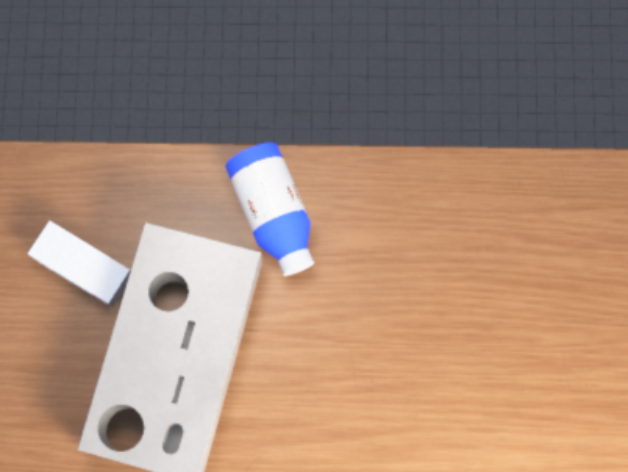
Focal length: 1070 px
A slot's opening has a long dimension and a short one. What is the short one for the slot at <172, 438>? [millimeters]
15
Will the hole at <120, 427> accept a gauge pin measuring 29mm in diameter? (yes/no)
Yes.
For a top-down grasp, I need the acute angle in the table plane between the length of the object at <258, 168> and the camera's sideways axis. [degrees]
67
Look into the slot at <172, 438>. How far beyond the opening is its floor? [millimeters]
18
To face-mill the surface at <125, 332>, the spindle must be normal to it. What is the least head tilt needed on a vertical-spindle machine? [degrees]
0
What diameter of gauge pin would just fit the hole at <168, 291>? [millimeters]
37
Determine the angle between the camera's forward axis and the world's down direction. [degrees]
13
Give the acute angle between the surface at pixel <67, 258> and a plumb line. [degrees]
90
